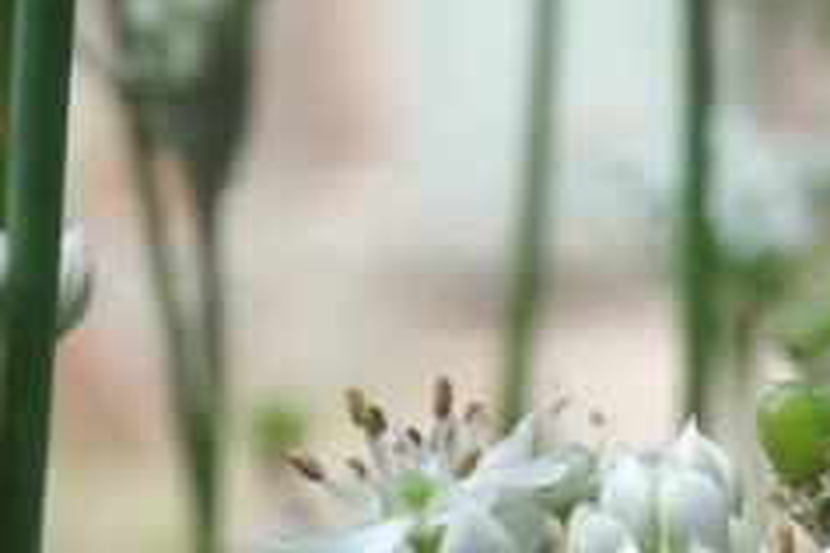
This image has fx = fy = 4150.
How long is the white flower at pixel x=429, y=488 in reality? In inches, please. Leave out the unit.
0.5

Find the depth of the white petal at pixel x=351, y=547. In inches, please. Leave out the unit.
7.1

